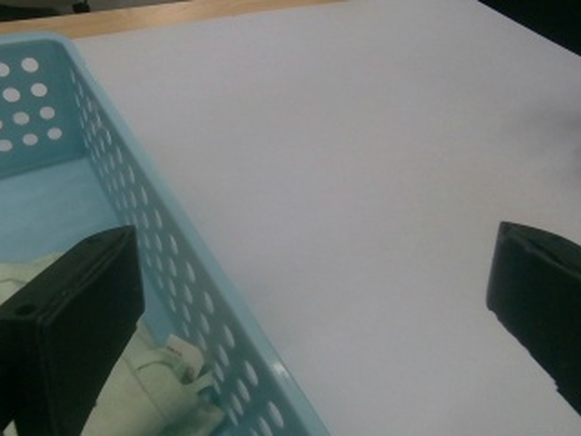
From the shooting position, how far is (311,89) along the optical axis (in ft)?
1.233

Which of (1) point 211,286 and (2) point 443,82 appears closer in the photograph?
(1) point 211,286

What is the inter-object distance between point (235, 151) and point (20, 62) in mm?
145

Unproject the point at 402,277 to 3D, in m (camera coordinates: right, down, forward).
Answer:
(0.070, 0.037, 0.253)

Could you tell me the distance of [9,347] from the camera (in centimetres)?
5.6

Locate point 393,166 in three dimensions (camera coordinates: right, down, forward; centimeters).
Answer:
(8.2, -4.2, 32.2)

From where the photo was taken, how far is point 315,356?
0.686 feet

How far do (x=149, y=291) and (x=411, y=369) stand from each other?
14.8 cm

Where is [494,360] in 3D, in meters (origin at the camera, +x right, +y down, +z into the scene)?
(0.115, 0.081, 0.227)

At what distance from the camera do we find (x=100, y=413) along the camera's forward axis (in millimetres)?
144

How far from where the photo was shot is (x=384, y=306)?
23.7 centimetres

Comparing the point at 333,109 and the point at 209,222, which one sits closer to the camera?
the point at 209,222

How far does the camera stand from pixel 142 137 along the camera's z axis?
295 mm

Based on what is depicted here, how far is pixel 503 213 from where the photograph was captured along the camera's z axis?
0.308 meters

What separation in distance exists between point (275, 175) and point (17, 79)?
0.170 m

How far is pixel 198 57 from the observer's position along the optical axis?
0.382 meters

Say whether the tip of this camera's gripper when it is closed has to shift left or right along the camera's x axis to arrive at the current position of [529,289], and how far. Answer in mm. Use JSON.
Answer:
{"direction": "right", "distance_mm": 43}

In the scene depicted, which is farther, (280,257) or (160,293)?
(280,257)

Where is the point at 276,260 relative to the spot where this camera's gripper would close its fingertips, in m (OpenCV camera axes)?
(-0.013, 0.019, 0.130)

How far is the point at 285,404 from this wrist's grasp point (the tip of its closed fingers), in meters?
0.047

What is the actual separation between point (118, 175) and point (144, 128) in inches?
4.62

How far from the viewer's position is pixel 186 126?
0.311 metres

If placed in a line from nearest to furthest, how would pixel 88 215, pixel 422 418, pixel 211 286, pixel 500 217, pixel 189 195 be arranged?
1. pixel 211 286
2. pixel 422 418
3. pixel 88 215
4. pixel 189 195
5. pixel 500 217

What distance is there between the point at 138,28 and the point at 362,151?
0.990 feet

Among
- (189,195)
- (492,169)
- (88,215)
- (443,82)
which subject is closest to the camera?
(88,215)

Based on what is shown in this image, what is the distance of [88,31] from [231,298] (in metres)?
0.417

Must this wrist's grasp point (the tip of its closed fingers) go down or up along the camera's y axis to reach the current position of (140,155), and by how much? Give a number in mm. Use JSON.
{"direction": "up", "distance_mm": 34}
